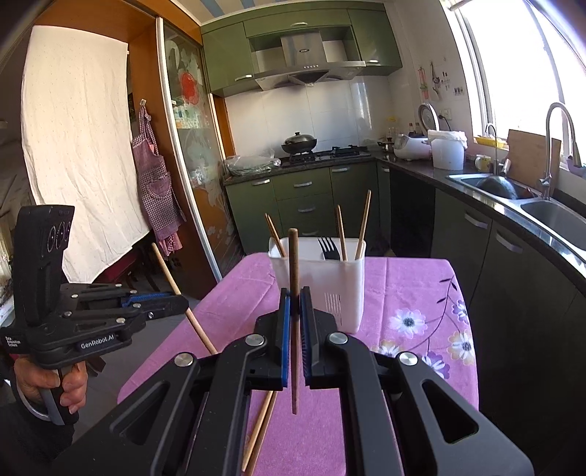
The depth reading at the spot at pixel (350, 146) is 195.1 centimetres.
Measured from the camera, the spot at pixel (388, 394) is 6.3 centimetres away.
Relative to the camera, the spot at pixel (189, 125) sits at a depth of 130.7 centimetres.
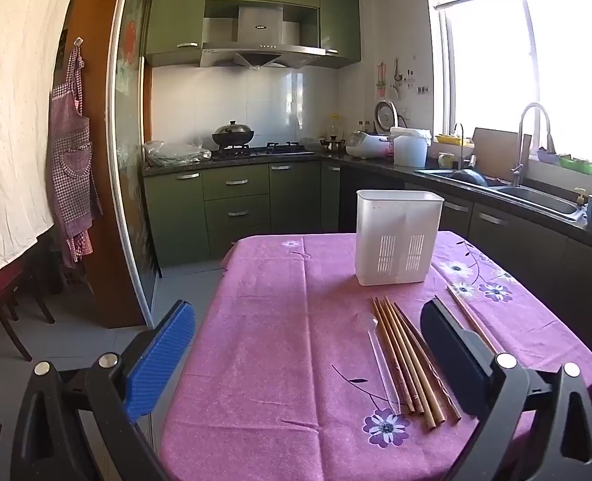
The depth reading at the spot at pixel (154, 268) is 174.2 centimetres.
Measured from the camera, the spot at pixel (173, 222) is 173.2 centimetres away.
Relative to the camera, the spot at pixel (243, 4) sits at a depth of 148.6 centimetres.
